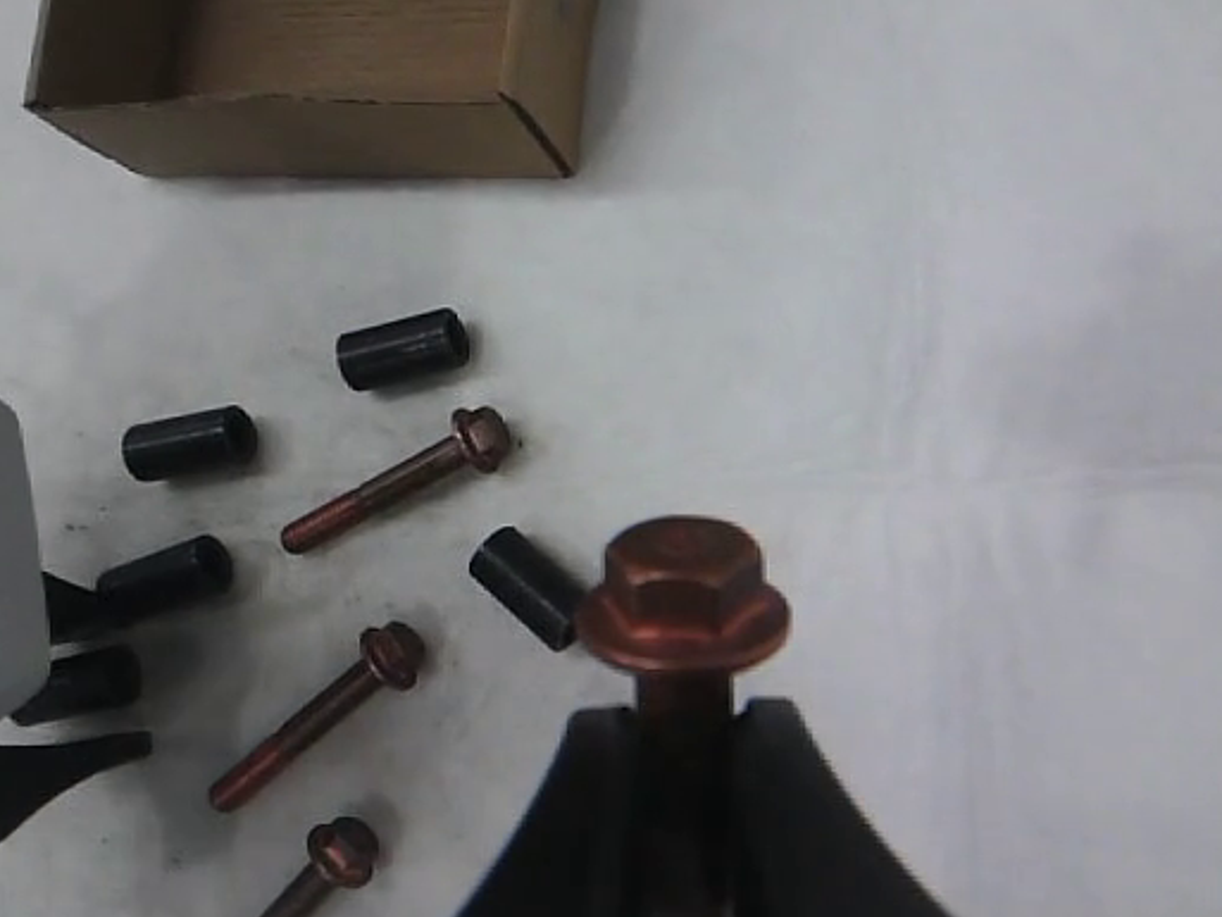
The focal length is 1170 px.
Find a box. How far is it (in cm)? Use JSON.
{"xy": [306, 32], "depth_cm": 38.7}
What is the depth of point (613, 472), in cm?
33.8
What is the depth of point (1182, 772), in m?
0.293
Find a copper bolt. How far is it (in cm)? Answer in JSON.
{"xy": [682, 599], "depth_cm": 10.0}
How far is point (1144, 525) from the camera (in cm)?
30.5
